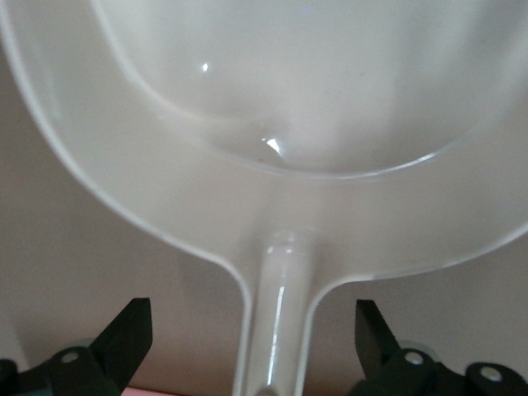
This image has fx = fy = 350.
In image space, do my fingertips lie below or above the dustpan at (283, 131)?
below

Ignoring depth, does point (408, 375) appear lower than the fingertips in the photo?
yes

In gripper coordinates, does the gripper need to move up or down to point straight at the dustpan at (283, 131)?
up

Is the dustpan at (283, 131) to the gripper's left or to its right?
right

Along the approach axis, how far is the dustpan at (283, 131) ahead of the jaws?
1.9 cm

